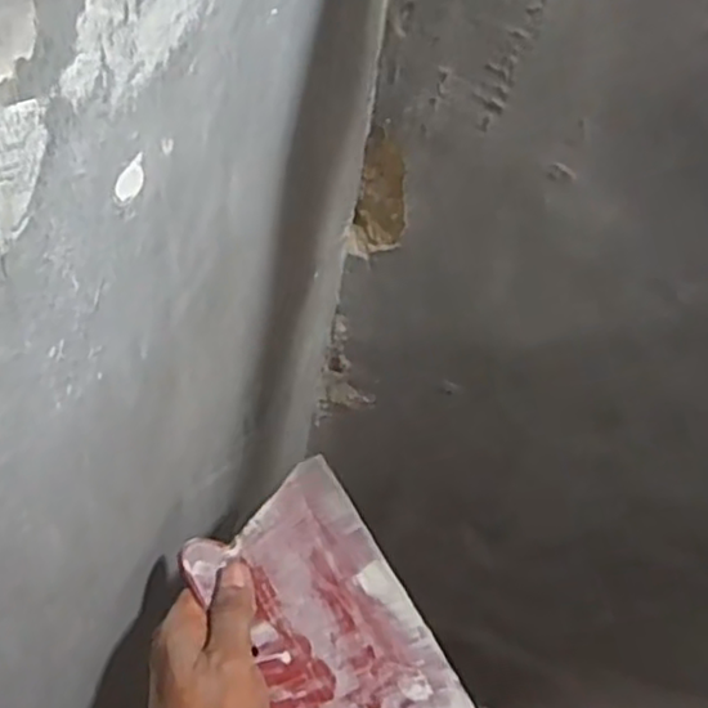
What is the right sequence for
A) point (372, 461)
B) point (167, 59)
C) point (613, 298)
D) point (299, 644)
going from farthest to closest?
point (372, 461) > point (613, 298) > point (299, 644) > point (167, 59)

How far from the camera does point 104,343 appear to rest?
29.4 cm

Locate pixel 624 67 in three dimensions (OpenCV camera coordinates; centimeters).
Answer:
(12.8, -13.7, 43.1)

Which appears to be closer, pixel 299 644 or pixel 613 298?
pixel 299 644

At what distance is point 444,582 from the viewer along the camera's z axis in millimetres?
965

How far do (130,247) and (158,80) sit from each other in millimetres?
57

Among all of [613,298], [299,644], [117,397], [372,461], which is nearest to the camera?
[117,397]

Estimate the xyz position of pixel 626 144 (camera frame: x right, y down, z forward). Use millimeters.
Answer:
(139, -107, 464)

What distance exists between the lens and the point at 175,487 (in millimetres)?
471

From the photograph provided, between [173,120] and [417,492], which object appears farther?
[417,492]

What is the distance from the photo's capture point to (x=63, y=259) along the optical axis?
240 millimetres

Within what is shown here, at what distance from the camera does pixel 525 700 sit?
1.17m

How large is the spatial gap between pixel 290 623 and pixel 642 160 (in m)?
0.31

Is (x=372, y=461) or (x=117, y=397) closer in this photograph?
(x=117, y=397)

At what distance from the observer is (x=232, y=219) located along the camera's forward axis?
370mm

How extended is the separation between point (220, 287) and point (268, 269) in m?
0.07

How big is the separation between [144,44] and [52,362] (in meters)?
0.10

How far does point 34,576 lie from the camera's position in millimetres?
319

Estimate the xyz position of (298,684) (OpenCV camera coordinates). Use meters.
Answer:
(-0.031, 0.178, 0.454)

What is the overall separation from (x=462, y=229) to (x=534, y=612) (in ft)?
1.72

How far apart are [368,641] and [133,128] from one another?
340 mm

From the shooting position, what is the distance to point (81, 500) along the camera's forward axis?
0.34 metres

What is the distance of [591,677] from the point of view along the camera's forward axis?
0.99 meters
